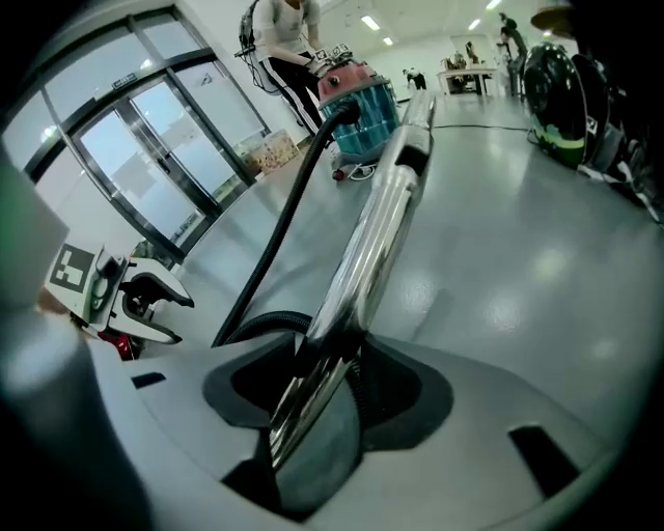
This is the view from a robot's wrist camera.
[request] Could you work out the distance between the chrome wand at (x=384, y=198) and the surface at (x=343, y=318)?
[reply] Around 81 millimeters.
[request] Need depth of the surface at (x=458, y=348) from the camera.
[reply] Around 176 millimeters.
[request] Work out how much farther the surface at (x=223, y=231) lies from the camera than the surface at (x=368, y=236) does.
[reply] Around 1213 millimeters.
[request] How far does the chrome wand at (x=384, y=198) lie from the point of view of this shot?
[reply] Around 95 millimeters.
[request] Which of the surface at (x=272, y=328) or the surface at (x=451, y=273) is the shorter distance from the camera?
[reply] The surface at (x=451, y=273).
